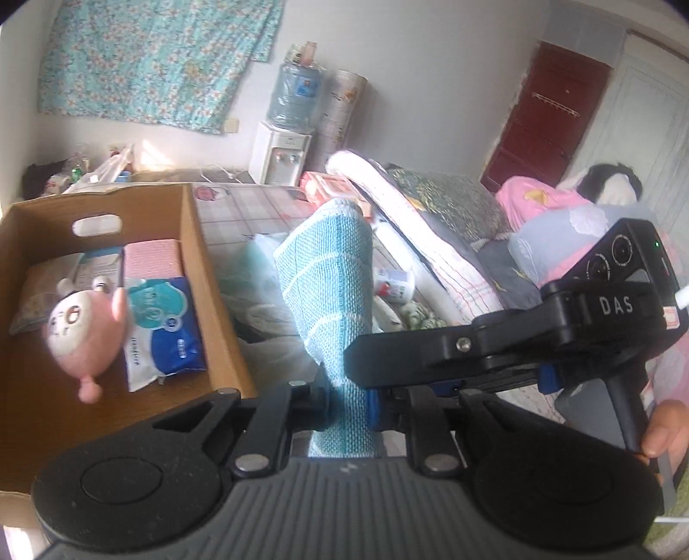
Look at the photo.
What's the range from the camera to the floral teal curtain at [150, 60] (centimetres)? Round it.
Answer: 114cm
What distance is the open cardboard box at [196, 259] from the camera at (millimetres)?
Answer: 299mm
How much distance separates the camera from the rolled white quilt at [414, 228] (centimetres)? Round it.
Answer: 63cm
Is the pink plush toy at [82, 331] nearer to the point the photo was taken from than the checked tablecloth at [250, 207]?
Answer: yes
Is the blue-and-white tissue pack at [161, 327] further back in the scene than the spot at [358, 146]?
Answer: no
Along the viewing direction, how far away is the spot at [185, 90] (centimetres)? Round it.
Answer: 138cm
